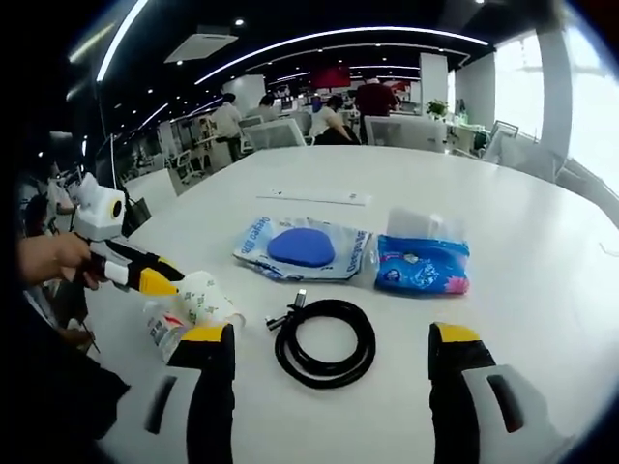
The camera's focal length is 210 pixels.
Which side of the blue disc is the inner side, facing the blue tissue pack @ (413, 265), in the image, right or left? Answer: Right.
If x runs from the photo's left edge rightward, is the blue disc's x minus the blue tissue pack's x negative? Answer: Yes.
